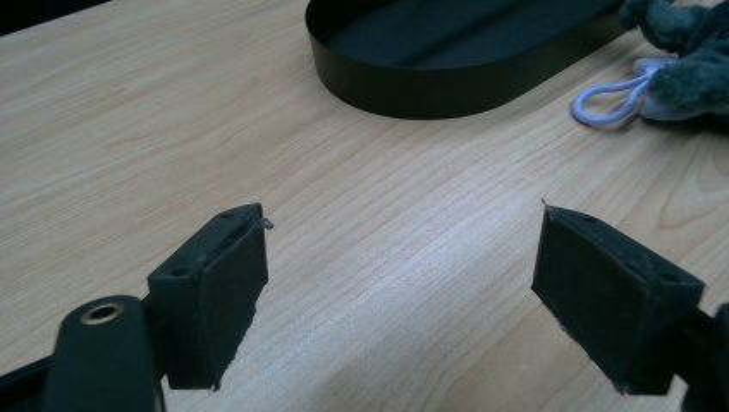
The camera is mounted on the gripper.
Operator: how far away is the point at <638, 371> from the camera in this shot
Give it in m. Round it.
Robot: 0.07
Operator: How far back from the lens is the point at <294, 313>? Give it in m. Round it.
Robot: 0.14
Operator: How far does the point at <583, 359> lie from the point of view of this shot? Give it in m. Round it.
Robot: 0.12
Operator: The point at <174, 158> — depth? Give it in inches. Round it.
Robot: 8
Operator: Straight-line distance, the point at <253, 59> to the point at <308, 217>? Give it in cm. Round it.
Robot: 15
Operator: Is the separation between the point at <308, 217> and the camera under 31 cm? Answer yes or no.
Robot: Yes.
